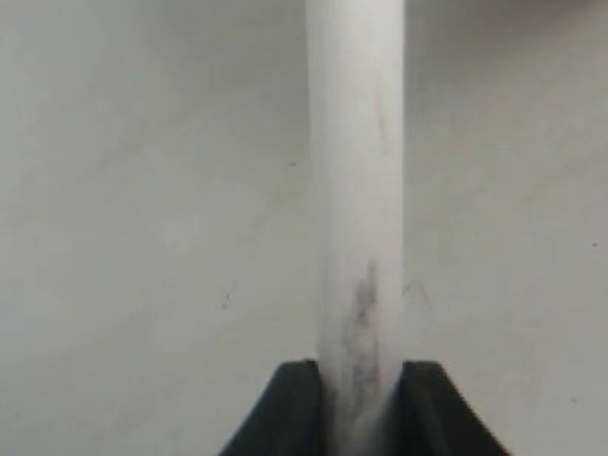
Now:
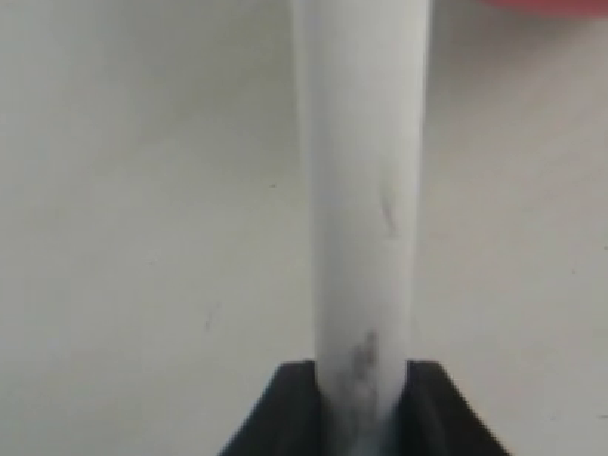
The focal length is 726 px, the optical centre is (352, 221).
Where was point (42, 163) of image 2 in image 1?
[69, 142]
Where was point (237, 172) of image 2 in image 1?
[257, 150]
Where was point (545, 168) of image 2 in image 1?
[558, 144]
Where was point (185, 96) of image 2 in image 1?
[210, 76]
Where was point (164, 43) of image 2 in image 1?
[192, 24]
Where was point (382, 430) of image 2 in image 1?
moved
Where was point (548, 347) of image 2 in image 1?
[559, 326]
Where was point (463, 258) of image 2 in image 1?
[476, 235]
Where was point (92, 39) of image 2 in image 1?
[123, 21]
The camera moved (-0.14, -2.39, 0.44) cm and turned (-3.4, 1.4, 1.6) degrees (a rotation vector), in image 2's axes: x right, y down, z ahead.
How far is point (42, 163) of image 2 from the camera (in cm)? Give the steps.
Match in image 1: (69, 142)
Lens distortion: small
Without the rotation = (69, 142) rotated by (3.4, -1.4, -1.6) degrees = (43, 105)
Shift in y = 105 - 163 = -58 px
Pixels from centre = 105 - 221 = -116 px
Depth = (focal length * move down - pixels from centre * move ahead) / shift = (726 * (-2.39) - (-116) * 0.44) / (-58) = (-1735.14 - (-51.04)) / (-58) = -1684.1 / (-58) = 29.0 cm
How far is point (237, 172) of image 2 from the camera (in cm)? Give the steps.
Match in image 1: (257, 150)
Lens distortion: small
Without the rotation = (257, 150) rotated by (3.4, -1.4, -1.6) degrees = (236, 109)
Shift in y = 109 - 172 = -63 px
Pixels from centre = 109 - 221 = -112 px
Depth = (focal length * move down - pixels from centre * move ahead) / shift = (726 * (-2.39) - (-112) * 0.44) / (-63) = (-1735.14 - (-49.28)) / (-63) = -1685.86 / (-63) = 26.8 cm
